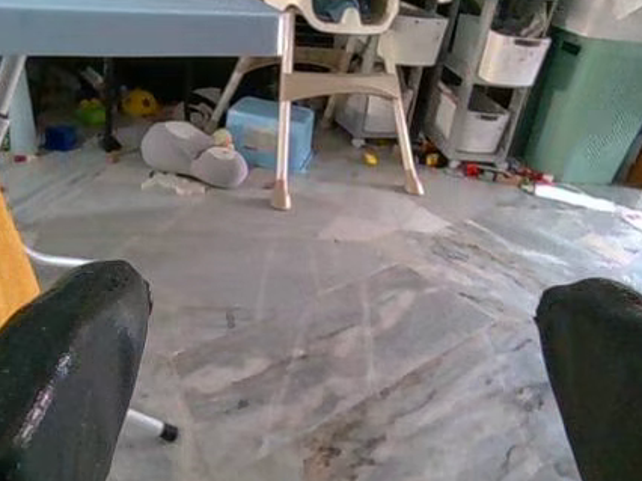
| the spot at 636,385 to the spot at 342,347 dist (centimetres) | 134.8 |
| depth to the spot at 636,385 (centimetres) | 7.7 |
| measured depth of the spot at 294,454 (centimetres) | 111.4 |
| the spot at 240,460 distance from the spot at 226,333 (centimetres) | 35.6 |
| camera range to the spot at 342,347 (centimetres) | 140.6 |
